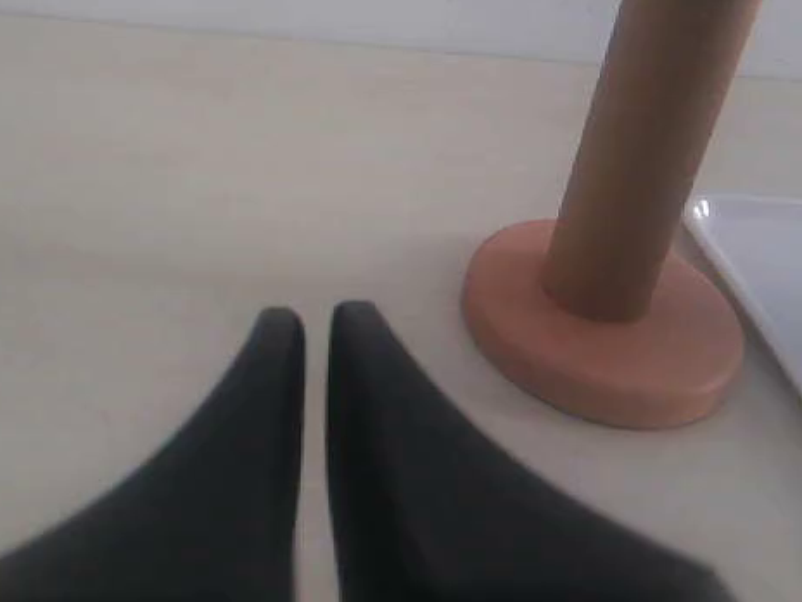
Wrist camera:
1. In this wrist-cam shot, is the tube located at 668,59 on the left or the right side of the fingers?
right
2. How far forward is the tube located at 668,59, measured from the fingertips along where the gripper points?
0.217 meters
